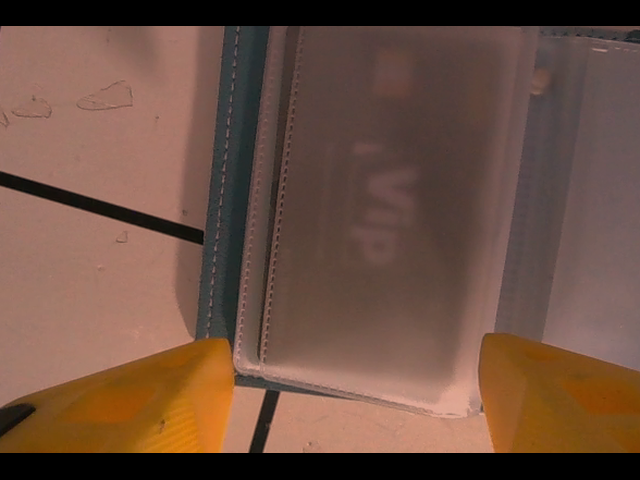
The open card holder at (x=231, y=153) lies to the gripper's left.
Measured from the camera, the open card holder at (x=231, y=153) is 11 centimeters away.
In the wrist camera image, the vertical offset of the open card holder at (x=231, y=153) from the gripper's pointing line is 3 centimeters up.
